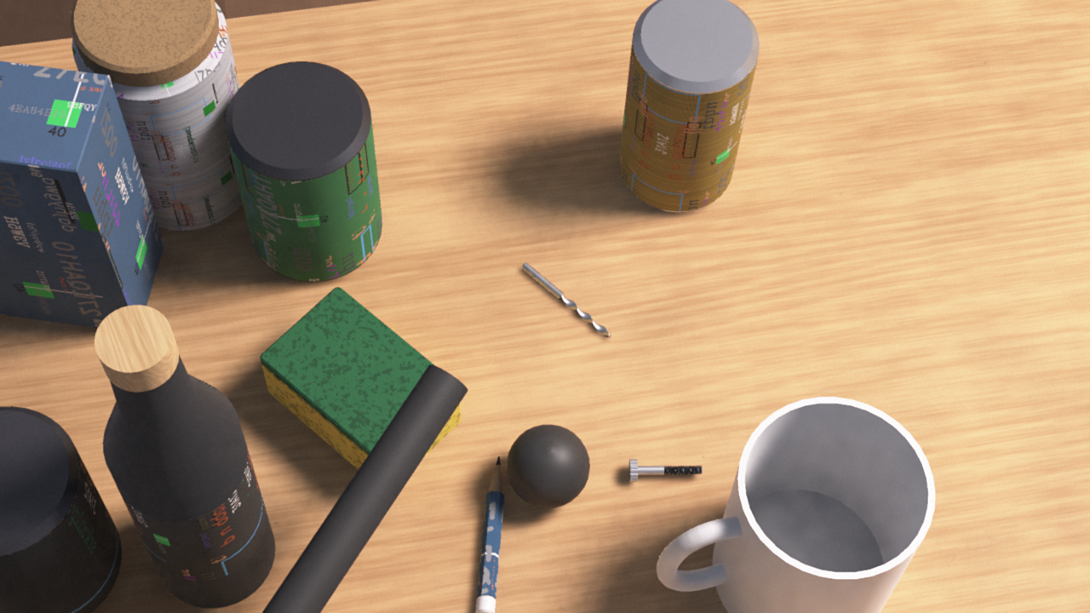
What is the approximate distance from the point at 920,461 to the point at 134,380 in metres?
0.357

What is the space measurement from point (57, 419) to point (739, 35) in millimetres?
410

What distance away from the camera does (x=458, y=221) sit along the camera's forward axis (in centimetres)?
98.0

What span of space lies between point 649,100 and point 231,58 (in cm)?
21.7

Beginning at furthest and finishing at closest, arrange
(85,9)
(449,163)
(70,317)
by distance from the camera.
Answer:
1. (449,163)
2. (70,317)
3. (85,9)

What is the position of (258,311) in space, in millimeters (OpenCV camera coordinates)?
(-157, 3, 948)

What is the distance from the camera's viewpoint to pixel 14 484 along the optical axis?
777 mm

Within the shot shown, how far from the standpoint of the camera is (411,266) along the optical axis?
3.164 ft

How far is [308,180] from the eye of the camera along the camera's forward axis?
866 mm

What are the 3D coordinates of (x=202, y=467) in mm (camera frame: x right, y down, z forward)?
(-146, 69, 740)

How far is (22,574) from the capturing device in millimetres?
787

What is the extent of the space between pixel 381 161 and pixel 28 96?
0.767ft

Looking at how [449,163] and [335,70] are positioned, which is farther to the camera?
[449,163]

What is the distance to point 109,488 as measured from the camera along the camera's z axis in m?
0.895

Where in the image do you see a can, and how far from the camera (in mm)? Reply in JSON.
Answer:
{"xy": [686, 101], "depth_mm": 889}

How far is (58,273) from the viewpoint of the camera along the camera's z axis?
89.1cm

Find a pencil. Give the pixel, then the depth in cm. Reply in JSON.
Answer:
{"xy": [490, 544], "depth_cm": 87.6}

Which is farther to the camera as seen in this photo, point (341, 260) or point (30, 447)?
point (341, 260)

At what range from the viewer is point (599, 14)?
1054 mm
